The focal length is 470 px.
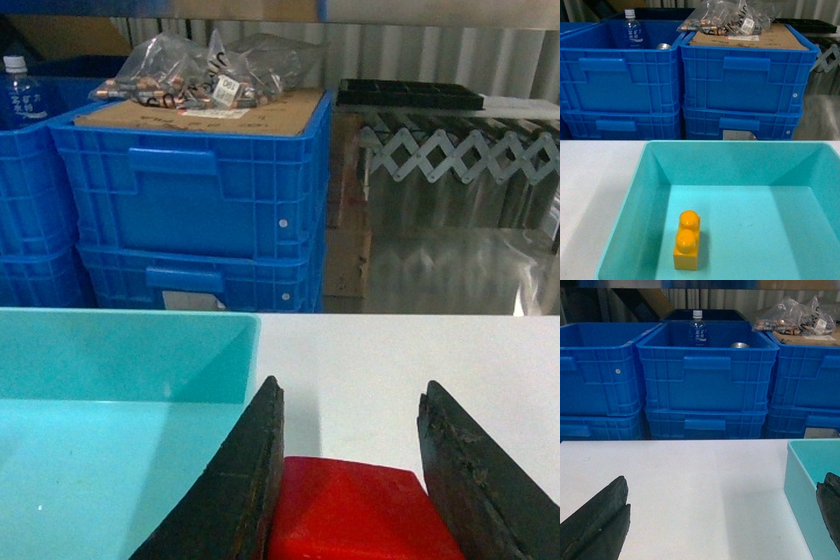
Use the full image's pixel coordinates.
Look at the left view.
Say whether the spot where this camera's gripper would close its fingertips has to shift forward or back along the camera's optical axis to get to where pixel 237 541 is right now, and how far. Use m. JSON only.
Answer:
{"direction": "back", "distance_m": 0.039}

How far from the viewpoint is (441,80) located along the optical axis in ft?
6.40

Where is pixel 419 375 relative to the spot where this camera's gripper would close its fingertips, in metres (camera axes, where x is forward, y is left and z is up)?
(0.395, -0.135, -0.077)

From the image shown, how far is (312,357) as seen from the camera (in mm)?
516

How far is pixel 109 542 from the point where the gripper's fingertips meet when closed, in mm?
314

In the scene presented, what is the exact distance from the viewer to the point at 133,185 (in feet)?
1.96

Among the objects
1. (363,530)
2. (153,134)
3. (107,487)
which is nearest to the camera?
(363,530)

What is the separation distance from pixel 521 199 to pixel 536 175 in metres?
0.74

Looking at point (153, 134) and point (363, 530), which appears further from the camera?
point (153, 134)

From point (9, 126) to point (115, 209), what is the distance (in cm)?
50.9

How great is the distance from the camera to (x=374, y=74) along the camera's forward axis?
1.95 meters

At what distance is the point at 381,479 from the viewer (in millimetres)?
90

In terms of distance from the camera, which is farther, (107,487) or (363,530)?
(107,487)

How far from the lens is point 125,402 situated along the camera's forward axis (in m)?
0.45

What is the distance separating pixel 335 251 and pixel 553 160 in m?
0.88

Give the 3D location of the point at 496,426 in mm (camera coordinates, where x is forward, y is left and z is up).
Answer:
(433, -206, -140)

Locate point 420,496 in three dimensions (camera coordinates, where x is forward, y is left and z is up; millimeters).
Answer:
(88, -27, -42)

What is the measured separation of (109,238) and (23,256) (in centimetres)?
10.5

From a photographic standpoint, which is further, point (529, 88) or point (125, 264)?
point (529, 88)

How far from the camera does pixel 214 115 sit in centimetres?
72.0

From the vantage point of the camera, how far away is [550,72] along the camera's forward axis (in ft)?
6.18

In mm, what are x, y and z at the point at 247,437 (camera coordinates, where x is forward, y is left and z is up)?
(77, 5, -26)

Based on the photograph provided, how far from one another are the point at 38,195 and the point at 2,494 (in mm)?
358

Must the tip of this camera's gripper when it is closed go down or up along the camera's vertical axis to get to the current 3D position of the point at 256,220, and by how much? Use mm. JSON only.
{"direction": "up", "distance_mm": 100}

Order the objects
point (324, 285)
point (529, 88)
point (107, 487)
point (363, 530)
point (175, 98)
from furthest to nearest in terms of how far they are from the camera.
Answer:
point (529, 88) > point (324, 285) > point (175, 98) > point (107, 487) > point (363, 530)

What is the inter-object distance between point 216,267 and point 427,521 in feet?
1.83

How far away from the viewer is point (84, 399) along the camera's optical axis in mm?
450
